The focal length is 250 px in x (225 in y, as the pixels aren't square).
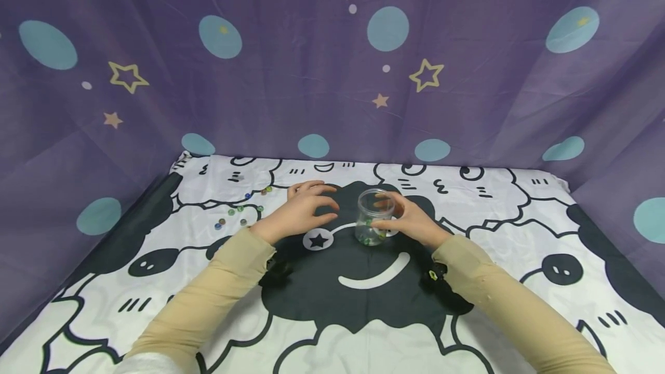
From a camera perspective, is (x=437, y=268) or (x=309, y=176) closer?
(x=437, y=268)

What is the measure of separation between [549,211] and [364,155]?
1.470 ft

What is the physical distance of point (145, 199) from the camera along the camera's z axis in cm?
57.8

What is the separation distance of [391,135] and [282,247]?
0.386 meters

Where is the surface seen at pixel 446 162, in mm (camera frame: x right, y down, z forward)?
(288, -74, 666)

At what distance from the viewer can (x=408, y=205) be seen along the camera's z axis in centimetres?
43.1

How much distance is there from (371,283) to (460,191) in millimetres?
344

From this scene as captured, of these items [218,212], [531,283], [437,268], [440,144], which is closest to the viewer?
[437,268]

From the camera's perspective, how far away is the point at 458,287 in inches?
14.08

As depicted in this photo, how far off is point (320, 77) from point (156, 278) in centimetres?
51.8

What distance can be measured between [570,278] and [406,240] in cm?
28.2

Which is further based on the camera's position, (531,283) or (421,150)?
(421,150)

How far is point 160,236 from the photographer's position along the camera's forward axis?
496 mm

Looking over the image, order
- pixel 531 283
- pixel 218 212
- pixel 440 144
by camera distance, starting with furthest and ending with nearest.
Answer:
1. pixel 440 144
2. pixel 218 212
3. pixel 531 283

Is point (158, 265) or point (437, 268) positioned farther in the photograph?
point (158, 265)

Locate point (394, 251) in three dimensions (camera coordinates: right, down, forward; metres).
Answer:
(0.104, 0.136, 0.470)

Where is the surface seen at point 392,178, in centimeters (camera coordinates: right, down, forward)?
(13.7, -2.6, 64.1)

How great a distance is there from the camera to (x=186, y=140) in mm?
657

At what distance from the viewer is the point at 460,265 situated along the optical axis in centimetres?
34.9

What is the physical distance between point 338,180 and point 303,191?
215mm

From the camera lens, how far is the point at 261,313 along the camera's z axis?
0.385m

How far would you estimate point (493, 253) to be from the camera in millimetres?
473

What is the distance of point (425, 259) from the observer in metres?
0.453
